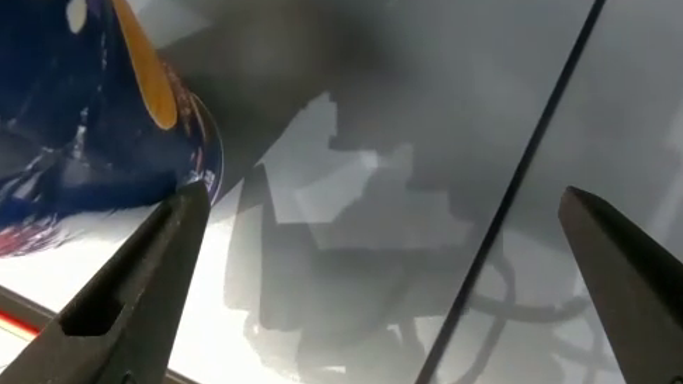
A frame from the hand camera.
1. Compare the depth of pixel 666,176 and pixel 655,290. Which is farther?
pixel 666,176
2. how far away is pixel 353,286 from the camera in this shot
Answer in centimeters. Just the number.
19
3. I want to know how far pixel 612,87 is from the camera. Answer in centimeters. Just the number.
21
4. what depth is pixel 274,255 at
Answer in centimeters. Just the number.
19
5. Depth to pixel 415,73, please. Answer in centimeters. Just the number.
21
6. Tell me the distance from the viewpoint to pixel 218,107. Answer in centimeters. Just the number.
20
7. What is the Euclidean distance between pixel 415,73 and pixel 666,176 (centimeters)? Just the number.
13
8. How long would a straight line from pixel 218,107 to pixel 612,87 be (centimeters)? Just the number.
18
